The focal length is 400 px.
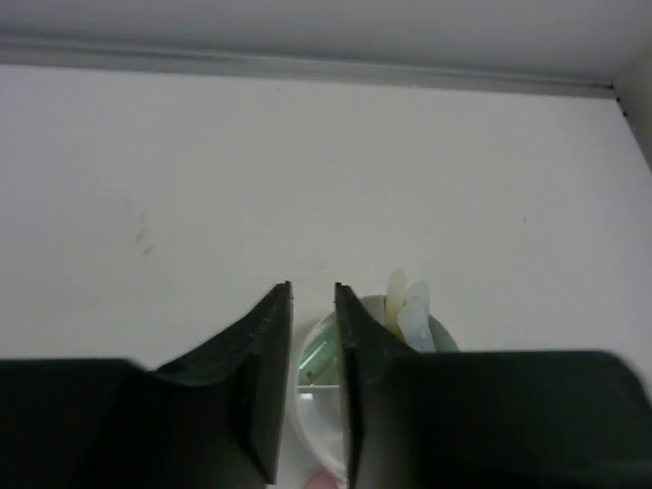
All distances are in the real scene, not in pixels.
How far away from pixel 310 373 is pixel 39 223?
301 millimetres

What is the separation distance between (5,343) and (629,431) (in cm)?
44.0

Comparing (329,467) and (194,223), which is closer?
(329,467)

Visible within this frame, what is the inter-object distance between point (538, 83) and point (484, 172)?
0.222 meters

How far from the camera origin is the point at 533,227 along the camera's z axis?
511 mm

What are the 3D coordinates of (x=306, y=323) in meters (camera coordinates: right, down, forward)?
(-0.024, 0.079, 0.404)

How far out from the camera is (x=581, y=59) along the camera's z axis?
68.5 centimetres

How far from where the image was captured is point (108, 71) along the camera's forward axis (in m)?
0.458

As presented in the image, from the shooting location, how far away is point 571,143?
0.584 m

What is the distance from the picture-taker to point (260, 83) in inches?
19.64

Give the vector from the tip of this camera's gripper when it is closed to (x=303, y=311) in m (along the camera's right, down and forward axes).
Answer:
(-0.021, 0.049, 0.259)

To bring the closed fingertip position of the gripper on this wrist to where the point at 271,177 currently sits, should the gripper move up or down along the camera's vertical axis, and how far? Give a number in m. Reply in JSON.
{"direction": "up", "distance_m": 0.095}

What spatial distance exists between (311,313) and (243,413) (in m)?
0.331

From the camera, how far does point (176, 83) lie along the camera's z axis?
1.551 feet

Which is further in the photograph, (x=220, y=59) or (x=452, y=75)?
(x=452, y=75)

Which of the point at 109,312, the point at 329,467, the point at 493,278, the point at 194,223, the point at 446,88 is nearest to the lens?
the point at 329,467

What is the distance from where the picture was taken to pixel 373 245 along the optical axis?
0.453 meters

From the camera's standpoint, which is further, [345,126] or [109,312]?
[345,126]

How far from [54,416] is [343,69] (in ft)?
1.861

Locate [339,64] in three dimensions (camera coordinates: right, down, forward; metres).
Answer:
(0.013, -0.245, 0.540)

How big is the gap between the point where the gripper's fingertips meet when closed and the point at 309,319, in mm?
263

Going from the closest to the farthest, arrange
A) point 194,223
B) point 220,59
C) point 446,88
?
point 194,223
point 220,59
point 446,88

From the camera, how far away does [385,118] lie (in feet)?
1.714

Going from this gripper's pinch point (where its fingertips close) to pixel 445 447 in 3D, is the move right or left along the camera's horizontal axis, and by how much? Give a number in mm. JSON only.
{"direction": "right", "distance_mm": 16}

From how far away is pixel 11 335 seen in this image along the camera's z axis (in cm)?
34.4

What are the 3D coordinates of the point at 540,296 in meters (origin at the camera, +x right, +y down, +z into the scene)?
(0.253, 0.062, 0.476)

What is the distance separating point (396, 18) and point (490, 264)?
36.0cm
